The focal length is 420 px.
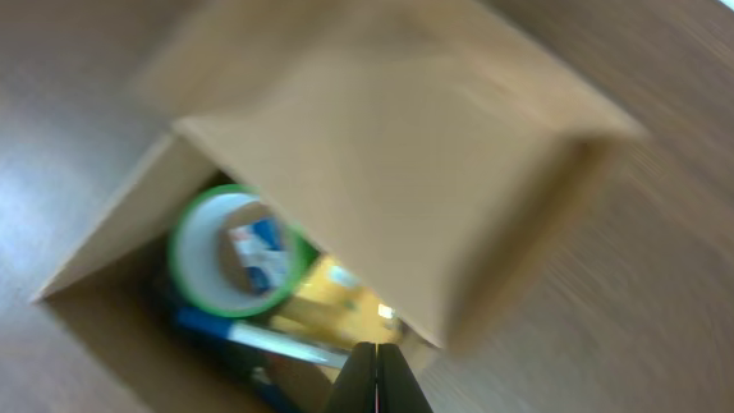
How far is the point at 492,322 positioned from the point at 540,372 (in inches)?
1.97

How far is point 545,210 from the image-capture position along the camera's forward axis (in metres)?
0.21

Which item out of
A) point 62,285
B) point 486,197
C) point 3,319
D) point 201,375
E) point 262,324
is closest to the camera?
point 486,197

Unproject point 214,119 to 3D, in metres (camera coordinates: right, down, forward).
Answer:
(-0.086, -0.049, 0.236)

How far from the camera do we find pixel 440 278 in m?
0.22

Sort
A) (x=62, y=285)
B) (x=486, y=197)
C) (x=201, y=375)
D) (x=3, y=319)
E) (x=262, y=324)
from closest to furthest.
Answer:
(x=486, y=197), (x=62, y=285), (x=201, y=375), (x=262, y=324), (x=3, y=319)

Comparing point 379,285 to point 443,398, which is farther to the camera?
point 443,398

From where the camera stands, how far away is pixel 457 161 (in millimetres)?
219

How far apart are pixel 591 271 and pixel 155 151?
306 millimetres

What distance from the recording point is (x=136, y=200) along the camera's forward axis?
254 millimetres

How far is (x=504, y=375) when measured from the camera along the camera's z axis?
306mm

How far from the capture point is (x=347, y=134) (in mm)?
228

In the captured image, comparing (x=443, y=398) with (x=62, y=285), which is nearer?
(x=62, y=285)

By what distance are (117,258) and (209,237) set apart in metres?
0.06

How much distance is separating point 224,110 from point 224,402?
194mm

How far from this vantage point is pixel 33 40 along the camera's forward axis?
0.37m

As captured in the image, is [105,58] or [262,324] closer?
[262,324]

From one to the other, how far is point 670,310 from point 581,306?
64 millimetres

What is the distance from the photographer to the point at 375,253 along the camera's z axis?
0.727 ft

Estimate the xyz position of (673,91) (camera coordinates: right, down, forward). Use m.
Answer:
(0.231, -0.087, 0.305)

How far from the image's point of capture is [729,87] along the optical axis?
0.985 ft

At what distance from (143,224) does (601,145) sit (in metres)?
0.28

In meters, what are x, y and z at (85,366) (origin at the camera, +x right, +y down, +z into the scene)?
(-0.232, 0.132, 0.344)
